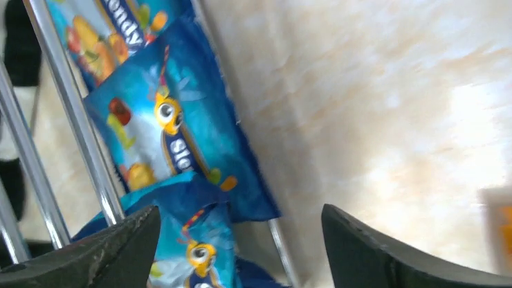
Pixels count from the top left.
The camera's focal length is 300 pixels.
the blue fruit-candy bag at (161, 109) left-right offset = 7.8cm left.
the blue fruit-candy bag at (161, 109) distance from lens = 28.4cm.
